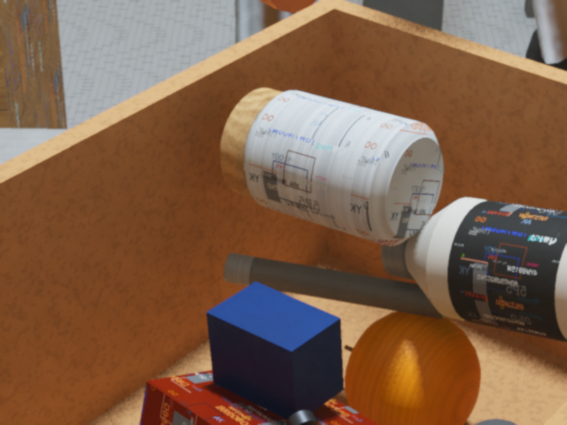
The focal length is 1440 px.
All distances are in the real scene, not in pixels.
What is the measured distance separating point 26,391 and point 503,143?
0.932 ft

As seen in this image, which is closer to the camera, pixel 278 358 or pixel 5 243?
pixel 278 358

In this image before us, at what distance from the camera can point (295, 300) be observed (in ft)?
2.128

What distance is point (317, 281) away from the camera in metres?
0.732

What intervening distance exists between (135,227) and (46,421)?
0.108 metres

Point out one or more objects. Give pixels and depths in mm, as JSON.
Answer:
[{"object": "block", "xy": [275, 351], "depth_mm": 621}, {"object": "bottle", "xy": [491, 266], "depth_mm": 660}]

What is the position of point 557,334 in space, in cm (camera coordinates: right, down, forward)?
(12.4, 5.5, 65.3)

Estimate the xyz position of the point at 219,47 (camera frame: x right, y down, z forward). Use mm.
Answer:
(-144, -370, 3227)

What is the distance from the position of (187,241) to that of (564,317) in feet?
0.746

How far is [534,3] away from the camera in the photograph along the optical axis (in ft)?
2.809

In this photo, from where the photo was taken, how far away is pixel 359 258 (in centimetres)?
88.8

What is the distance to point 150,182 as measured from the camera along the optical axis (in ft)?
2.417

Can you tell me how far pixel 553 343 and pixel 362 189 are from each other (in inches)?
8.14

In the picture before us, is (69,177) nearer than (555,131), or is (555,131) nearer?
(69,177)

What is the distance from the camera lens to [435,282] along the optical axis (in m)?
0.681

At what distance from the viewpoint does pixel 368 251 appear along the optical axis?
880 mm

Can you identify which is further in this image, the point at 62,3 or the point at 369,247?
the point at 62,3

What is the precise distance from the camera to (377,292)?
0.726 m
